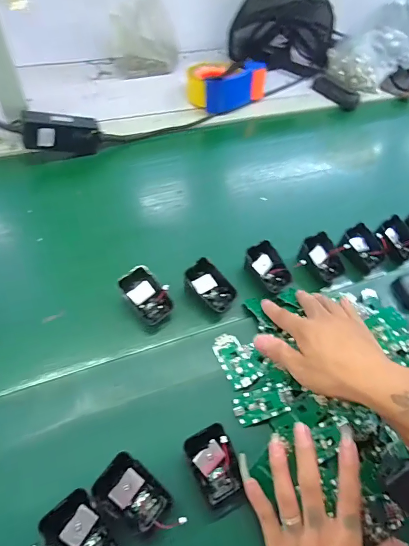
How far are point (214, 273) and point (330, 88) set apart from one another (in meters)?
0.571

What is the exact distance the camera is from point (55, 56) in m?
0.973

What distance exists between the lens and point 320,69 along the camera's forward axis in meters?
0.879

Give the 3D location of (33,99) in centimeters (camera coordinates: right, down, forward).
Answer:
(-33.7, -34.2, 70.1)

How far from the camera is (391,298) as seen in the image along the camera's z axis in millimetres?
506

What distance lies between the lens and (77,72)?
76.4cm

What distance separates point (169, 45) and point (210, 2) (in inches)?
20.60

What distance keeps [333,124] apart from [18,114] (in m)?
0.688

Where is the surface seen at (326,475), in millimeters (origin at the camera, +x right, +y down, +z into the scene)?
(124, 204, 360)

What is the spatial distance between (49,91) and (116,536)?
76.0cm

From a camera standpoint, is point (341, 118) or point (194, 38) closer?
point (341, 118)

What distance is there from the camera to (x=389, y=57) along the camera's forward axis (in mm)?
748

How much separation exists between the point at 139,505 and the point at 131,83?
29.55 inches

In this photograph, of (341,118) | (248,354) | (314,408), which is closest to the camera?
(314,408)

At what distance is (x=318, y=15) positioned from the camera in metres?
0.806

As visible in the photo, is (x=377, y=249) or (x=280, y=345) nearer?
(x=280, y=345)

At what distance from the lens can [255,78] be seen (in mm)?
711

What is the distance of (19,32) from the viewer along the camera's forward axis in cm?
91.4

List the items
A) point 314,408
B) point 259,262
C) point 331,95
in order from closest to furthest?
1. point 314,408
2. point 259,262
3. point 331,95

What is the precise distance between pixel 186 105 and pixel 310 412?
61.9cm

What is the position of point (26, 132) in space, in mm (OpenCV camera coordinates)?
(-272, -216, 545)

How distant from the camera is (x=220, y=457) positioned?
355 millimetres

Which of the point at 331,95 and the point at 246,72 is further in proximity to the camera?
the point at 331,95
